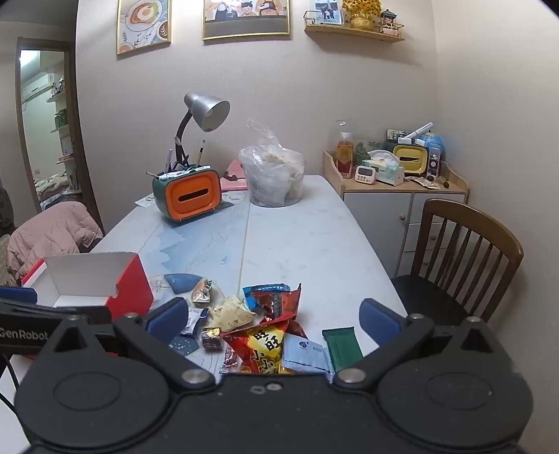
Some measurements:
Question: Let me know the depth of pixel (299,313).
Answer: 441 millimetres.

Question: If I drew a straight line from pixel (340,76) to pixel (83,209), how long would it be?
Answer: 1354 millimetres.

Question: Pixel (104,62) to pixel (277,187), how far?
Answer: 1120 millimetres.

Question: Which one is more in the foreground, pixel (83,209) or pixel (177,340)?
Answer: Pixel (177,340).

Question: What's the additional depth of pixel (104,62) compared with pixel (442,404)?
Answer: 873 millimetres.

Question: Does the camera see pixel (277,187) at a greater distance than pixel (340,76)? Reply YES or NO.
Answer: NO.

